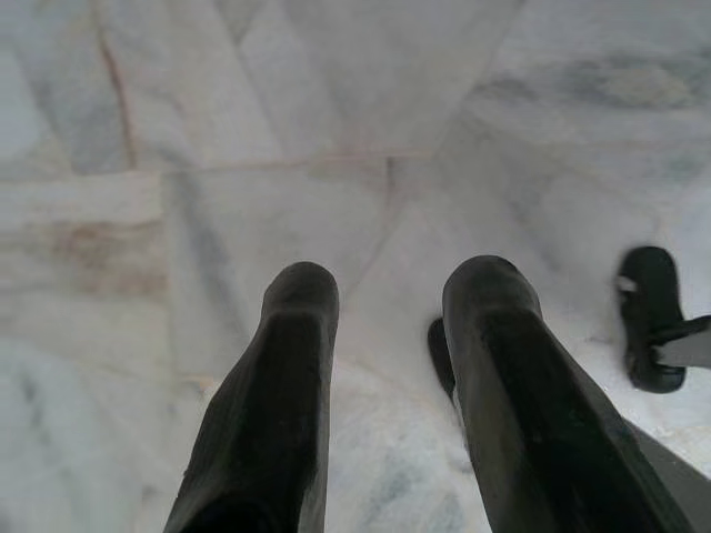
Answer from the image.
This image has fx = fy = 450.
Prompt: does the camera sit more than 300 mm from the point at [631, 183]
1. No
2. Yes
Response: 2

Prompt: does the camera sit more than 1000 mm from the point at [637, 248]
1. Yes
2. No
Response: 2

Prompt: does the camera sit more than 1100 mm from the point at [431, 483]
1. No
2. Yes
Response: 1

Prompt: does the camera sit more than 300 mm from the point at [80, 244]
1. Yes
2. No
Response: 1

